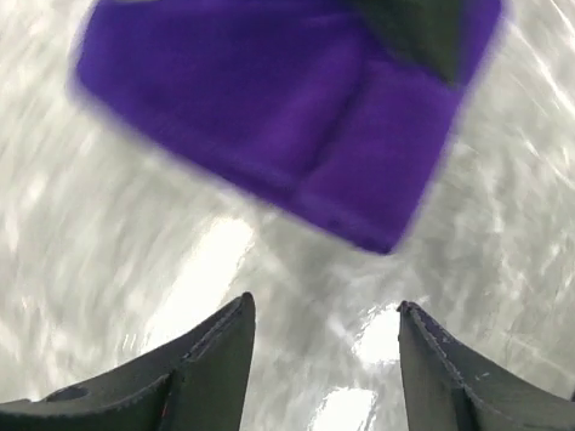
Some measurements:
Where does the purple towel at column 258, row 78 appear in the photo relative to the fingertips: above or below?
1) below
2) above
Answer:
2
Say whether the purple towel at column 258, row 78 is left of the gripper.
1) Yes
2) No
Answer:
1
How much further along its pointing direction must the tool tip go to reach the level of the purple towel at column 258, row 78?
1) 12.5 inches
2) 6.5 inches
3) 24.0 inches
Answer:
2
